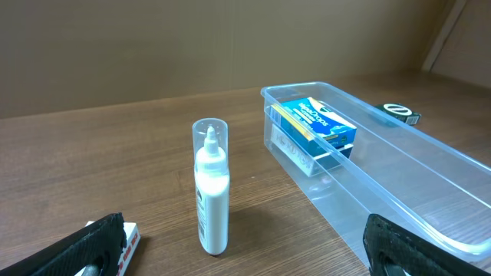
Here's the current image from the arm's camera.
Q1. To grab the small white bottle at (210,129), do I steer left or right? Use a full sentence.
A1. Relative to the end effector, the small white bottle at (210,129) falls on the left.

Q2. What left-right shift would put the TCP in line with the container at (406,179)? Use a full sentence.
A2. Relative to the jaws, the side-to-side position of the container at (406,179) is 8.5 in to the right.

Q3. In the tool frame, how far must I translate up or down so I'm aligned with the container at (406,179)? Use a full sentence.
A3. For the arm to point straight at the container at (406,179), its up/down shift in the tool frame is 4.8 in down.

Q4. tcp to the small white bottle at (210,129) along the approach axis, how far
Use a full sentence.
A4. The remaining forward travel before the fingers are even with the small white bottle at (210,129) is 4.5 in.

